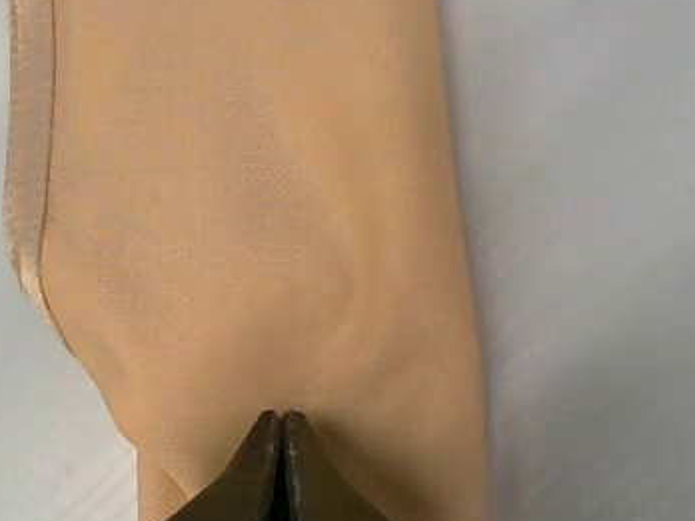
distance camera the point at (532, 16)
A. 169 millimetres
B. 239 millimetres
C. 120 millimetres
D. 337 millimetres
A
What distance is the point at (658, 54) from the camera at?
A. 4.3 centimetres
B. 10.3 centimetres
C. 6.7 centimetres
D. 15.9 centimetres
D
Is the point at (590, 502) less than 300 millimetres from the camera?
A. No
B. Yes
B
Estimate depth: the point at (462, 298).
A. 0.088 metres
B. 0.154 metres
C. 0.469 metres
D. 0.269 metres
B
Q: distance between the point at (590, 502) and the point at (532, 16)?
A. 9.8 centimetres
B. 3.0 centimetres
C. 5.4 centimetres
A
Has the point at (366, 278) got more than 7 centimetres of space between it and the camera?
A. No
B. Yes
B
